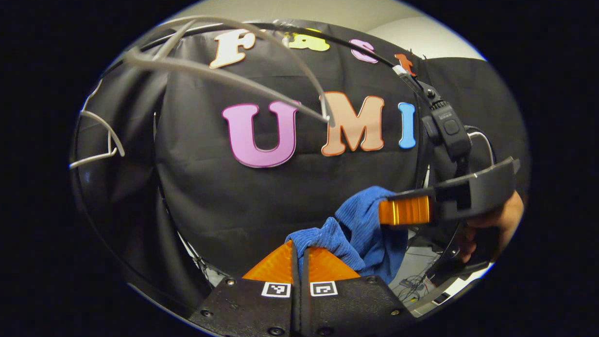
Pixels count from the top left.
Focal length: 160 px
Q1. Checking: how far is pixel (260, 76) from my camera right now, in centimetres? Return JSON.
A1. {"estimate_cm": 50.4}

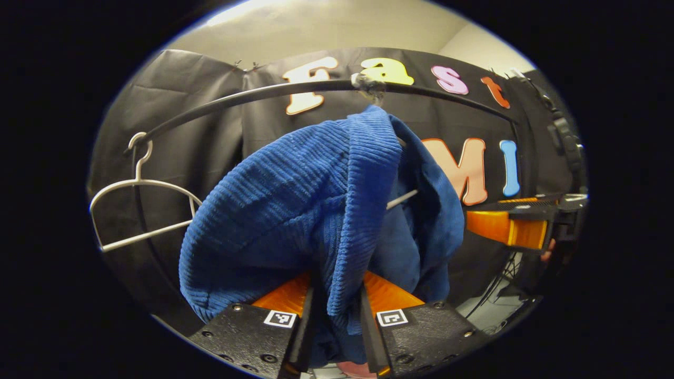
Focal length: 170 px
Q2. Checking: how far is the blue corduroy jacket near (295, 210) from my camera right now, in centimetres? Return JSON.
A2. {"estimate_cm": 8.6}

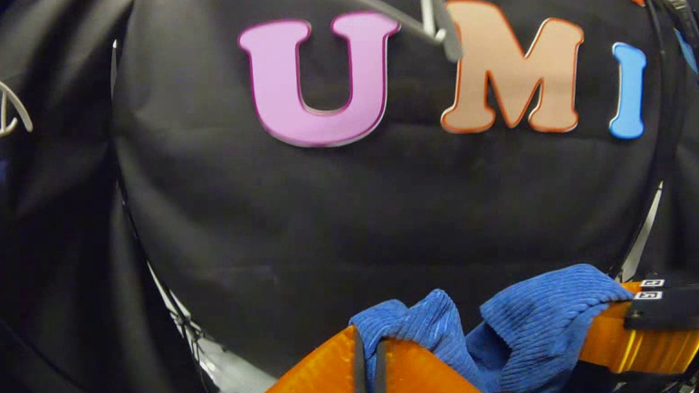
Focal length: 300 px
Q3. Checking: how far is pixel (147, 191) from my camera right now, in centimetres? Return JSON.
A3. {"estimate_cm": 54.5}

